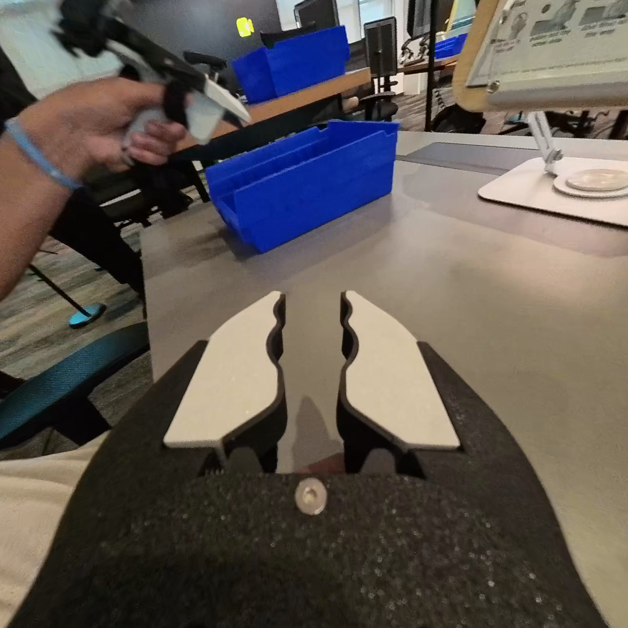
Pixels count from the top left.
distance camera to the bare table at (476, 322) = 9.4 in
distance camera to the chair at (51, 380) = 15.3 in
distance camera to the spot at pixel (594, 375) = 7.3 in
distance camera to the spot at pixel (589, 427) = 6.5 in
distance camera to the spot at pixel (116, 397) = 50.3 in
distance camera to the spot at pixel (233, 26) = 113.7 in
